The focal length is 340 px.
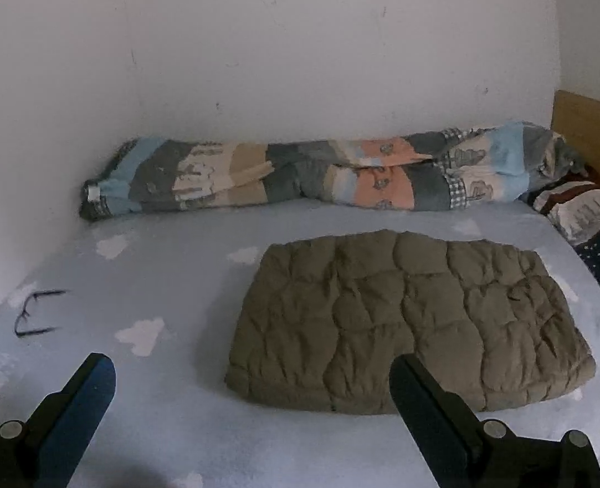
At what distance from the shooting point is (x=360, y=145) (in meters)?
1.127

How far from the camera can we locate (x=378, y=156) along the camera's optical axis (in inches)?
40.51

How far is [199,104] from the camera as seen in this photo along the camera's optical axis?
132.7cm

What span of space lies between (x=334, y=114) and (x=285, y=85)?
0.232 metres

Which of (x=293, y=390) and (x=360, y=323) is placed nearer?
(x=293, y=390)

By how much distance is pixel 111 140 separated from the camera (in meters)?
1.133

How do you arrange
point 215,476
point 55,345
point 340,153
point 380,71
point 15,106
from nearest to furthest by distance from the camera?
1. point 215,476
2. point 55,345
3. point 15,106
4. point 340,153
5. point 380,71

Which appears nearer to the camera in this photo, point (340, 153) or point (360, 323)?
point (360, 323)

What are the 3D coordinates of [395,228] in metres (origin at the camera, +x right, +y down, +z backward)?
(0.248, -0.042, -0.862)

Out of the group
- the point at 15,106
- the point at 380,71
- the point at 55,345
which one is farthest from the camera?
the point at 380,71

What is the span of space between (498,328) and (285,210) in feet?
2.295

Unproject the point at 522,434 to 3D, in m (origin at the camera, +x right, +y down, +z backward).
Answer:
(0.311, 0.244, -0.334)

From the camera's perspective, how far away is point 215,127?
1375 mm

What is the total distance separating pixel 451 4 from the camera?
1040mm

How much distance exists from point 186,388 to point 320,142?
0.985 m

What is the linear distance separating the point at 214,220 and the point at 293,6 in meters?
0.916

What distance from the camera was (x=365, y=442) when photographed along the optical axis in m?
0.363

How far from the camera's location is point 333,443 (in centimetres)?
36.4

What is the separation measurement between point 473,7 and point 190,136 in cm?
137.7

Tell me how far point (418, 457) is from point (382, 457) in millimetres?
45

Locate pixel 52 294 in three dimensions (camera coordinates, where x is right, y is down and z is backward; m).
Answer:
(-0.552, 0.111, -0.616)

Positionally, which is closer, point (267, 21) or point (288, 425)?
point (288, 425)

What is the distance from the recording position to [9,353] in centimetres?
44.6
